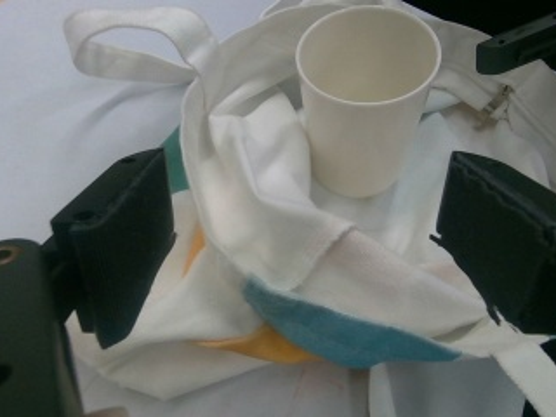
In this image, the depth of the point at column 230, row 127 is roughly 20.5 cm.
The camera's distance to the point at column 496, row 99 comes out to 28.0 cm.
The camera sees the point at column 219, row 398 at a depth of 19.5 cm.
